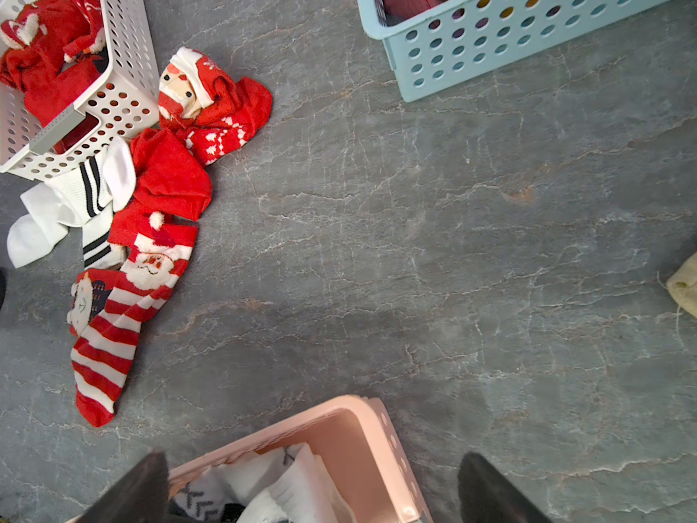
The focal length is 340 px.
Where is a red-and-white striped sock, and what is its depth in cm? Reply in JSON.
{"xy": [103, 353], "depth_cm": 36.8}
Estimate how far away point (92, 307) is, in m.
0.39
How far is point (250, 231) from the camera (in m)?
0.34
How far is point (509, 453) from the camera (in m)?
0.23
